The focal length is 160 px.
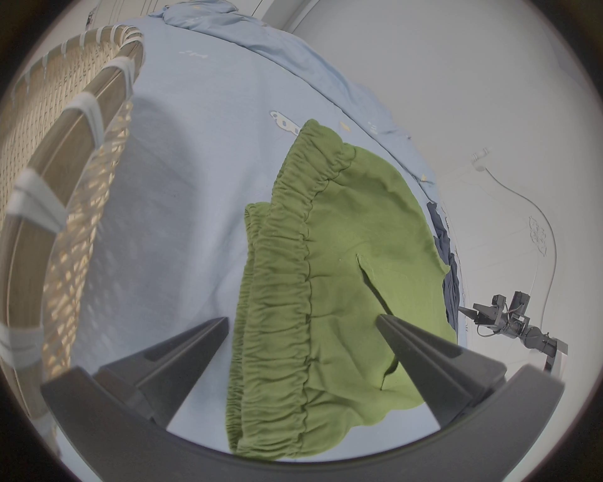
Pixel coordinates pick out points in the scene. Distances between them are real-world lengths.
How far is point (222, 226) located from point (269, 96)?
0.732 ft

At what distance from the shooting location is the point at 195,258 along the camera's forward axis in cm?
8.6

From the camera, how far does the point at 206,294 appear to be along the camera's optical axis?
8.4 cm

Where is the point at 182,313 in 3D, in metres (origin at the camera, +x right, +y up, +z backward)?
(-0.066, -0.040, -0.072)

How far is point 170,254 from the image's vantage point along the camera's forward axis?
0.078m

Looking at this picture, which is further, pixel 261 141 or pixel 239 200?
pixel 261 141

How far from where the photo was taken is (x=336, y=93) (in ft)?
1.138

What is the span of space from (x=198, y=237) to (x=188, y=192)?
0.109 feet

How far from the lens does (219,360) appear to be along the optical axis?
0.074 m

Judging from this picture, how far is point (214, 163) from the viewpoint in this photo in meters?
0.111

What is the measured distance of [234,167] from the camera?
4.74 inches

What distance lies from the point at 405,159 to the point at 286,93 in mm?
501

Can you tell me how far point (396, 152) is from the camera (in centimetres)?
46.9

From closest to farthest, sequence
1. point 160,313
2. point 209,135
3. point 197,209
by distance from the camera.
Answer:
point 160,313 → point 197,209 → point 209,135

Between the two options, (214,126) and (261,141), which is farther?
(261,141)

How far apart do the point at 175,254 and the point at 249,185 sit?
0.248 feet

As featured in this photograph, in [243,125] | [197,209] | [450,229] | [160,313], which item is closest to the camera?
[160,313]

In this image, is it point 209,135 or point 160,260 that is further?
point 209,135

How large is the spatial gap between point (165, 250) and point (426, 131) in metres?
1.817

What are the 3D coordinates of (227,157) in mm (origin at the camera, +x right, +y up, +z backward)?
(-62, 70, -119)

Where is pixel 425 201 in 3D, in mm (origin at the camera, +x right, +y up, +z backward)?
(537, 170, -587)

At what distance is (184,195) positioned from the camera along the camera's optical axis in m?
0.092

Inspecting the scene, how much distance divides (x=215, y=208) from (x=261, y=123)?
12.5cm
